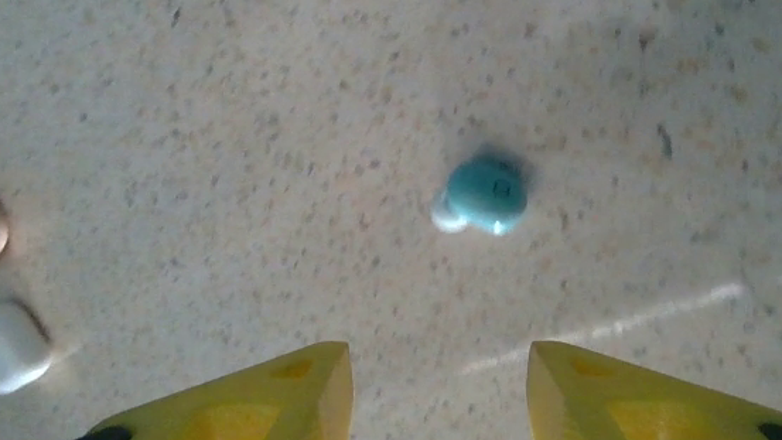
Forward gap along the gripper's axis between gripper tips and the white earbud at 7,347? Round it.
Answer:
14 cm.
Tool tip moves 10 cm along its heading. Still short of the loose earbud at 482,197 afterwards? (Y/N)
Answer:
N.
how far left or right do the fingers have to go to be in line with the white earbud at 7,347
Round it.
Answer:
Left 22 cm.
What left-right and up-down translation of the end effector aligns it with the loose earbud at 482,197, leaving depth alone? Round it.
Answer:
Right 1 cm, up 0 cm.
